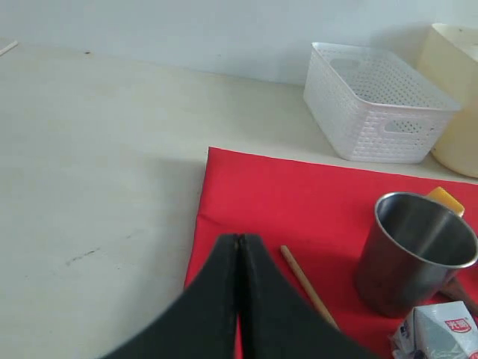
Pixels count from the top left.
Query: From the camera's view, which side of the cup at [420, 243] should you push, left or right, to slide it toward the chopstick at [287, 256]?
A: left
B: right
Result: B: right
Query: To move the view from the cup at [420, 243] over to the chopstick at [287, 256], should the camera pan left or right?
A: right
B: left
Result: B: left
